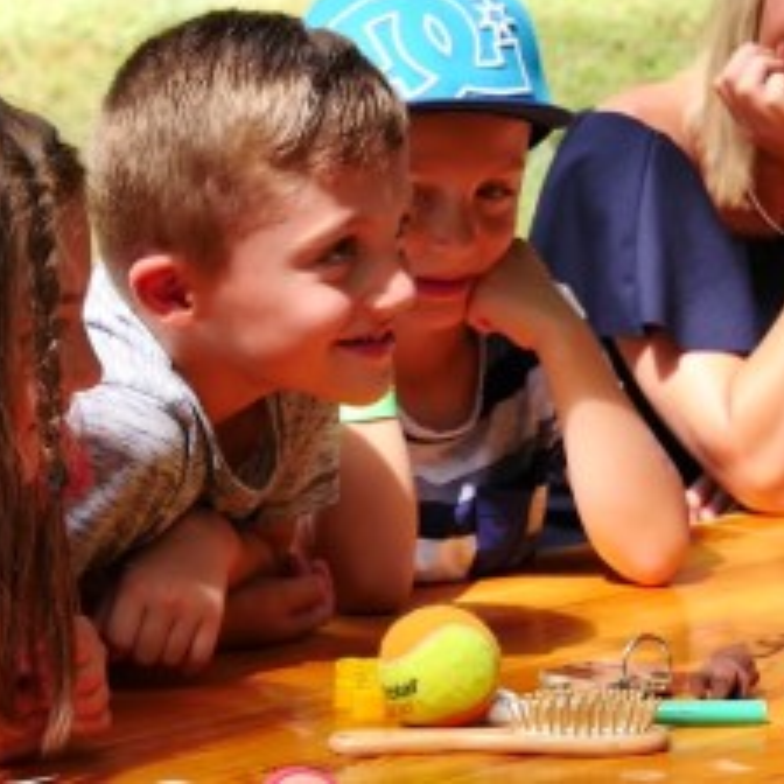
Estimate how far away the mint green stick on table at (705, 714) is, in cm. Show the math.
Edges: (654, 712), (769, 712)
Real size ≈ 9.1 cm
Size in pixels = 769 - 654 = 115 px
Focal length ≈ 3250 px
Depth = focal length · real size / size in pixels = 3250 · 9.1 / 115 = 257.2 cm
